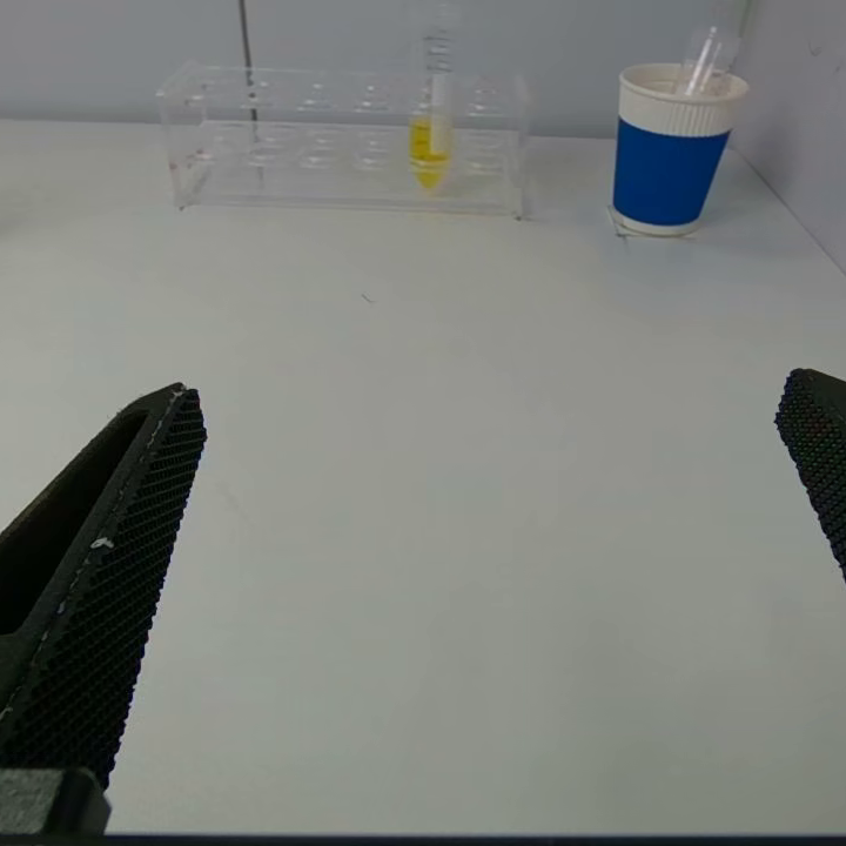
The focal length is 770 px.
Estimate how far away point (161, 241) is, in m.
0.476
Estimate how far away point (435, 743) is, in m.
0.228
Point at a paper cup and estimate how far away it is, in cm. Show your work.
Position in the image: (675, 125)
Edge pixels: (617, 146), (722, 153)
Size in pixels = √((722 − 617)² + (153 − 146)²) = 105 px
True size ≈ 6.3 cm
Distance from the camera = focal length × true size ÷ size in pixels = 770 × 6.3 ÷ 105 = 46.2 cm
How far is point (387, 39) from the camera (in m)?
0.626
